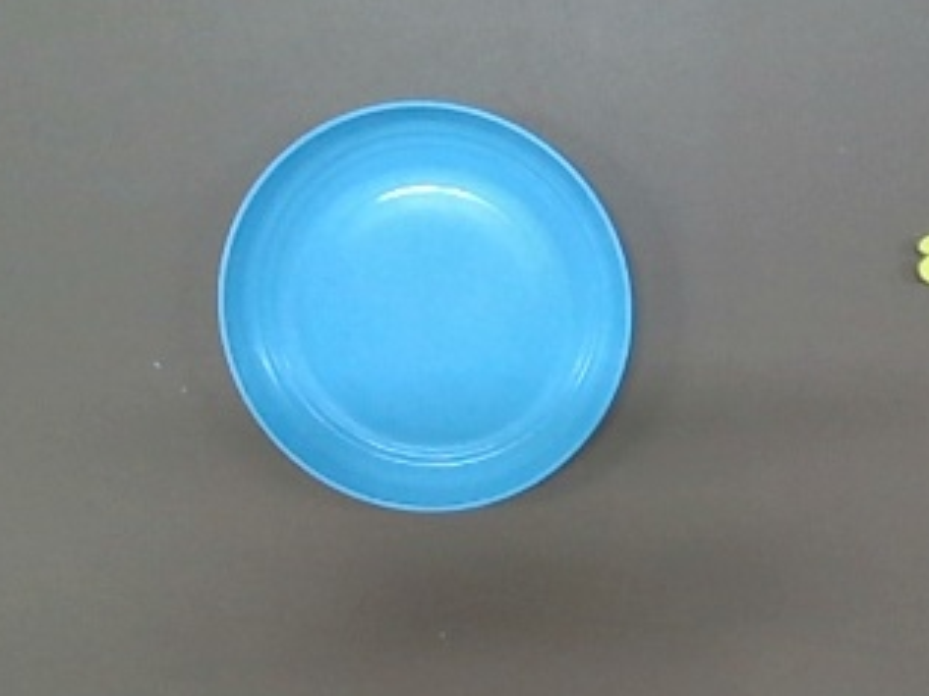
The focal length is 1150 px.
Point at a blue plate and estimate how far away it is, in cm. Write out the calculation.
Location: (426, 281)
Opposite edges: (219, 305), (629, 305)
Apparent size = 629 - 219 = 410 px
True size ~ 19.7 cm
Distance = focal length * true size / apparent size = 1150 * 19.7 / 410 = 55.3 cm
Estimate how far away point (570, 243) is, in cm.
55.4
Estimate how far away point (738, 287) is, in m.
0.57
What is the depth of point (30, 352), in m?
0.57
